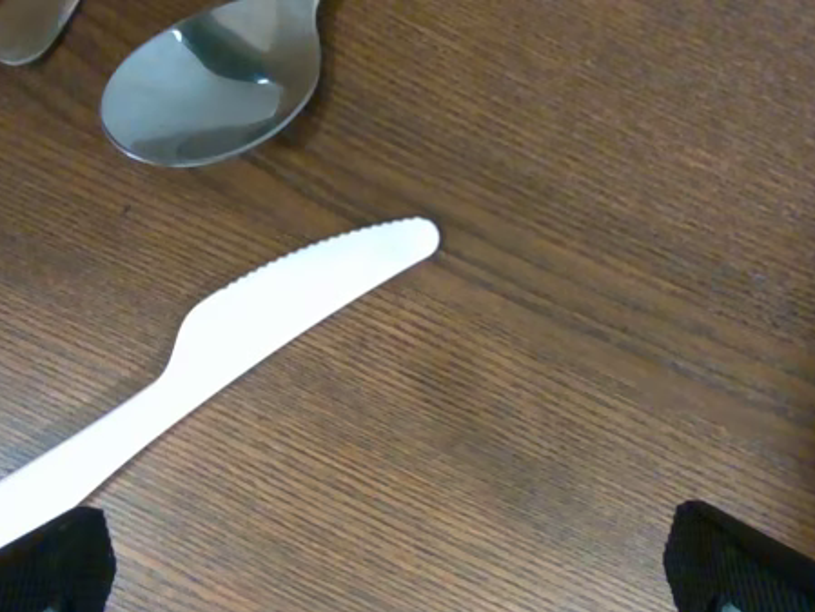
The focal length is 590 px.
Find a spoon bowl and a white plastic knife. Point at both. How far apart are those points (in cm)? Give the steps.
Spoon bowl: at (211, 91), depth ≈ 16.1 cm
White plastic knife: at (175, 391), depth ≈ 15.9 cm
Gap in the image plane ≈ 8.2 cm
Depth gap = 16.1 - 15.9 = 0.2 cm
Straight-line distance = sqrt(gap in the image plane^2 + depth gap^2) = sqrt(8.2^2 + 0.2^2) = 8.2 cm
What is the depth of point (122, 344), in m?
0.16
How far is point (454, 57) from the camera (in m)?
0.17
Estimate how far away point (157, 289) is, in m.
0.16
